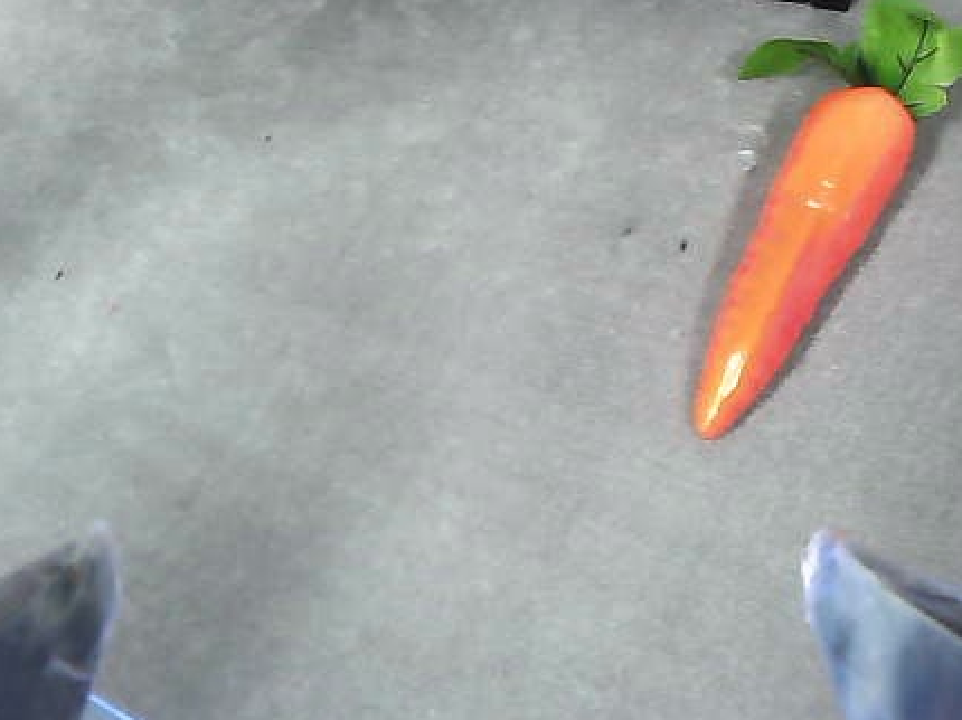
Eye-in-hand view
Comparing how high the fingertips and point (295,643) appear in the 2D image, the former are higher.
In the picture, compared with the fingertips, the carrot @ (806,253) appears higher.
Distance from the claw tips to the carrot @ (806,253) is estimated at 26.0 cm.
